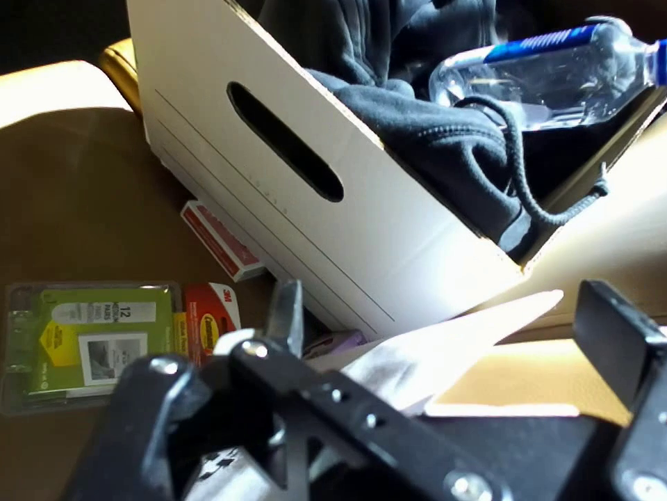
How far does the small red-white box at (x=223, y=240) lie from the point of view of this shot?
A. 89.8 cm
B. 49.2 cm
B. 49.2 cm

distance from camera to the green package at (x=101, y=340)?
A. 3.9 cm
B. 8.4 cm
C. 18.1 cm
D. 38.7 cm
D. 38.7 cm

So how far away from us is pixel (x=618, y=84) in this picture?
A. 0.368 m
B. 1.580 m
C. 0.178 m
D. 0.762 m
A. 0.368 m

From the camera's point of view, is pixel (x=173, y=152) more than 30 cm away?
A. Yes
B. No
A. Yes

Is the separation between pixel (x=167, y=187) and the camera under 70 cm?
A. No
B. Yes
B. Yes

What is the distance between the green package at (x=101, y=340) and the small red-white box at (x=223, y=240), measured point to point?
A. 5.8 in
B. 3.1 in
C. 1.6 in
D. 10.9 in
A. 5.8 in

